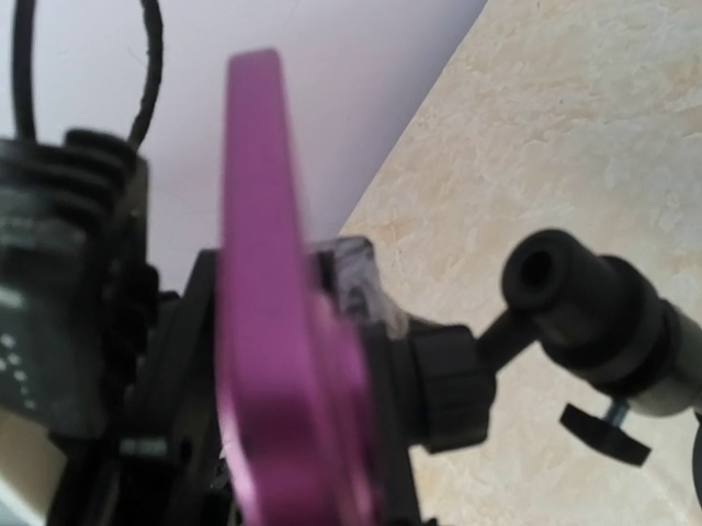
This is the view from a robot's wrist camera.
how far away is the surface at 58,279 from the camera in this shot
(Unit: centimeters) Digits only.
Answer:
6.8
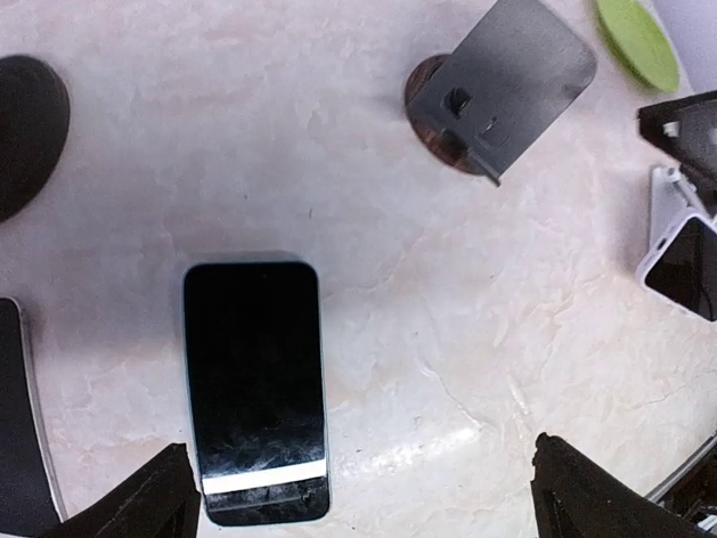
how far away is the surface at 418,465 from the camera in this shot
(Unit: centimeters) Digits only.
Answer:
22.2
